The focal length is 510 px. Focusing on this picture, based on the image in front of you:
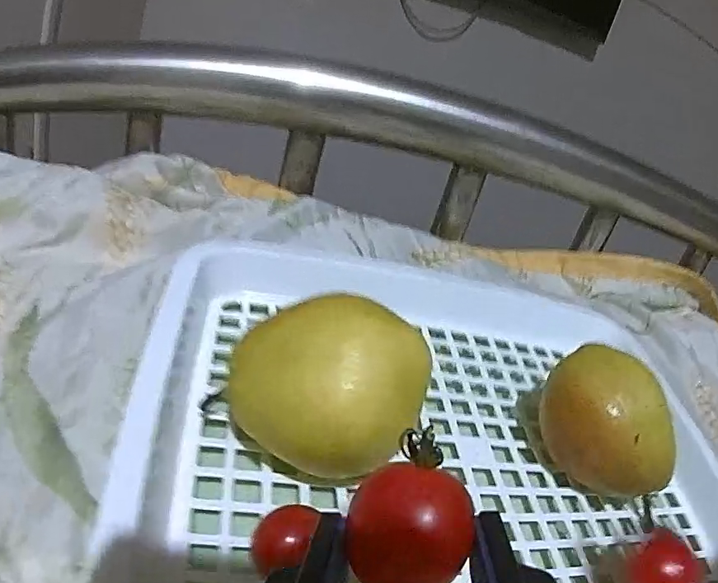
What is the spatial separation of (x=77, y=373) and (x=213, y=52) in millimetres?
262

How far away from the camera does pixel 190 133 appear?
133.7 cm

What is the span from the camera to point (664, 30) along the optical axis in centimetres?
121.2

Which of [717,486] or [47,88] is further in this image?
[47,88]

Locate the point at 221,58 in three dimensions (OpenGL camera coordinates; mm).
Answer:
(-106, 183, -352)

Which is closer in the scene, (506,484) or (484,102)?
(506,484)

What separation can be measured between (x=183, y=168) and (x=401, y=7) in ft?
3.671

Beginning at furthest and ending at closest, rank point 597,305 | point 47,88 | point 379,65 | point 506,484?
point 379,65, point 597,305, point 47,88, point 506,484

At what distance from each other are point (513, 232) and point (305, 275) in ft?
4.389

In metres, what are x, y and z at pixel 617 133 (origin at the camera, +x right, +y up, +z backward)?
(0.784, 0.535, -1.405)

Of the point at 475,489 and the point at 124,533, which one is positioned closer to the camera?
the point at 124,533

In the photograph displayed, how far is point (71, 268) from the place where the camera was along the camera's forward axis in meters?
0.281

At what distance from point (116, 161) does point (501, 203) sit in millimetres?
1285

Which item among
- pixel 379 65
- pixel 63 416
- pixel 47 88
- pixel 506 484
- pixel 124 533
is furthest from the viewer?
pixel 379 65

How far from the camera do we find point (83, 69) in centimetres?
33.1

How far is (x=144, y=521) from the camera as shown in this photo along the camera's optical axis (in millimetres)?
145

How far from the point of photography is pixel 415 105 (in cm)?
37.7

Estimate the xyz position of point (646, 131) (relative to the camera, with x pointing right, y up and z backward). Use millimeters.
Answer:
(892, 562, -1393)

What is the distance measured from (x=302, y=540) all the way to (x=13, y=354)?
0.183 meters

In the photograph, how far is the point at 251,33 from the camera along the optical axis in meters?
1.255

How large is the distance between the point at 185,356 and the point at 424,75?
1.309 metres

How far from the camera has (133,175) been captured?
344mm

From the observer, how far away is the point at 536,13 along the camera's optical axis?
1.177 metres
